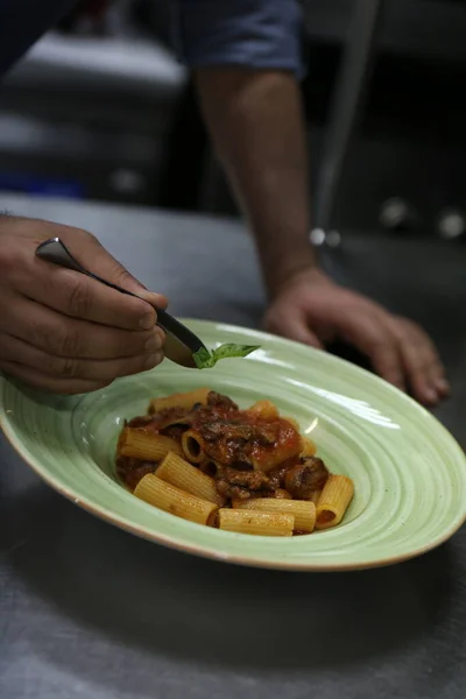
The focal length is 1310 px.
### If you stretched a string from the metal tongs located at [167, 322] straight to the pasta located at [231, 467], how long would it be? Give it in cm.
The distance is about 9.3 centimetres.

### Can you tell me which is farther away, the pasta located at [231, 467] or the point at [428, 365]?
Farther: the point at [428, 365]

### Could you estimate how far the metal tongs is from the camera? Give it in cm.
About 76.5 centimetres.

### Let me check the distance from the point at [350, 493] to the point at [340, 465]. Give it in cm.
roughly 4.5 centimetres

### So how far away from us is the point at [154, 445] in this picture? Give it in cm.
It's about 75.3 centimetres away.

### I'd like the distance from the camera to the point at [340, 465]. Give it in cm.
I'd say 79.0 centimetres.

